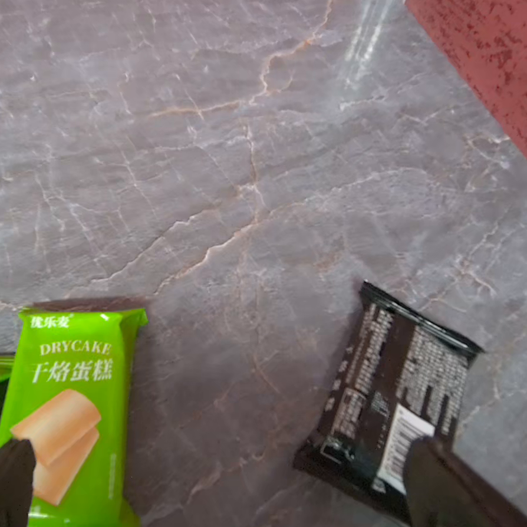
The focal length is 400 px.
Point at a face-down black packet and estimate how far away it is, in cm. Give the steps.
Location: (397, 400)
Edges: (354, 498), (425, 316)
Apparent span = sqrt((425 - 354)^2 + (498 - 316)^2) = 195 px
True span: about 7.5 cm
Depth = focal length * true span / apparent span = 400 * 7.5 / 195 = 15.4 cm
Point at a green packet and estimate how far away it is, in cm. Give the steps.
Location: (77, 412)
Edges: (1, 418), (125, 423)
Apparent span = sqrt((125 - 1)^2 + (423 - 418)^2) = 124 px
True span: about 4.3 cm
Depth = focal length * true span / apparent span = 400 * 4.3 / 124 = 13.9 cm
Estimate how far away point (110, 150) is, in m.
0.228
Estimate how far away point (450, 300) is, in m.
0.192
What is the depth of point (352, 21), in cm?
31.3
